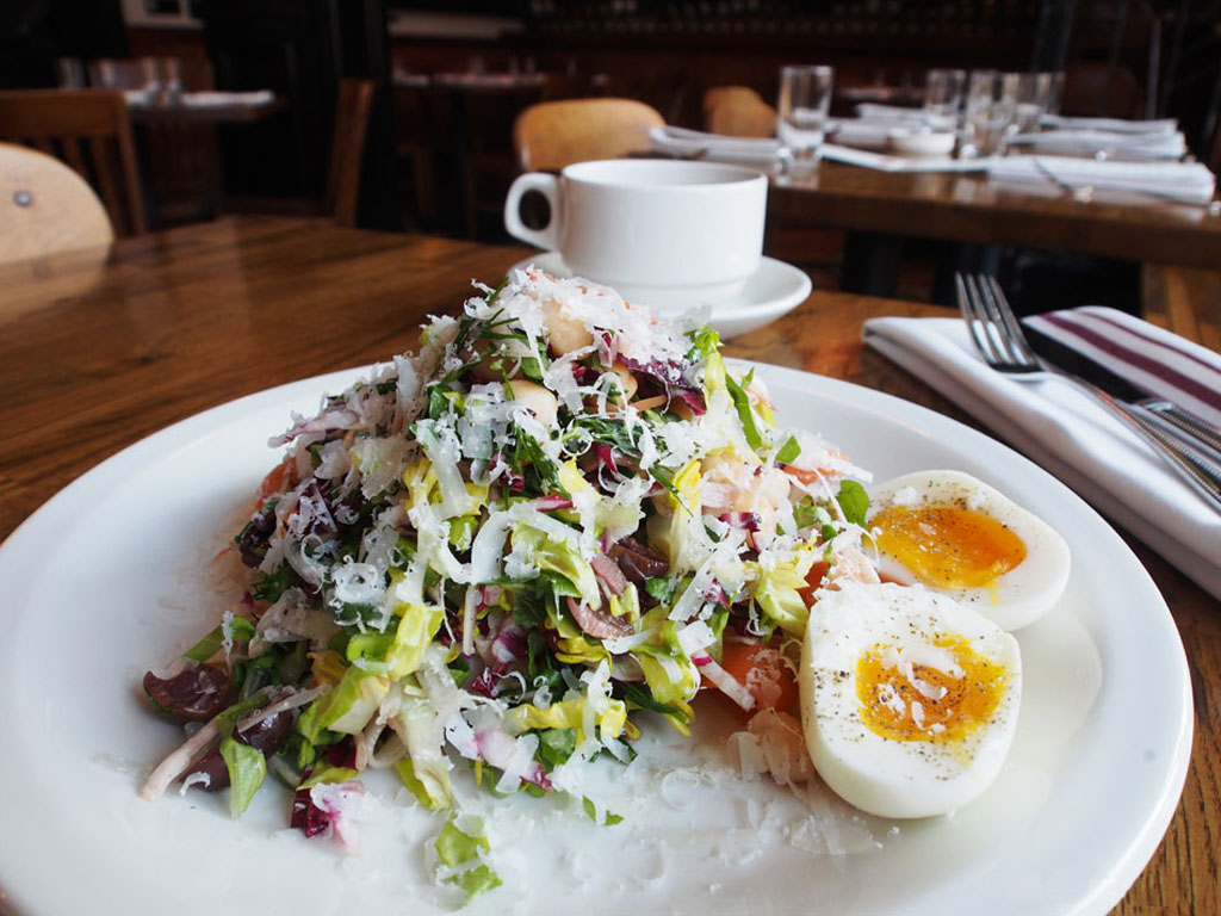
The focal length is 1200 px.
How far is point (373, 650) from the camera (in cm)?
34.7
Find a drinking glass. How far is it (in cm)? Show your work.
Position in the image: (803, 113)
Edges: (797, 169), (809, 66)
Size in pixels = √((809 − 797)² + (169 − 66)²) = 104 px
True size ≈ 8.6 cm
Depth = focal length × true size / size in pixels = 1200 × 8.6 / 104 = 99.2 cm
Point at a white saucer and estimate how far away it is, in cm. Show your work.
Position in the image: (736, 310)
Edges: (512, 268), (803, 301)
Size in pixels = √((803 − 512)² + (301 − 268)²) = 293 px
True size ≈ 14.1 cm
Depth = focal length × true size / size in pixels = 1200 × 14.1 / 293 = 57.7 cm
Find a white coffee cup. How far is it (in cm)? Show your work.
Position in the image: (651, 227)
Edges: (504, 208), (761, 240)
Size in pixels = √((761 − 504)² + (240 − 208)²) = 259 px
True size ≈ 12.0 cm
Depth = focal length × true size / size in pixels = 1200 × 12.0 / 259 = 55.6 cm
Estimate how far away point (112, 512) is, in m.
0.405
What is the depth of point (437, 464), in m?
0.358
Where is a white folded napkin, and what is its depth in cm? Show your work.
Position in the image: (1105, 144)
Edges: (1008, 141), (1185, 147)
Size in pixels = √((1185 − 1008)² + (147 − 141)²) = 177 px
True size ≈ 16.0 cm
Depth = focal length × true size / size in pixels = 1200 × 16.0 / 177 = 108.5 cm
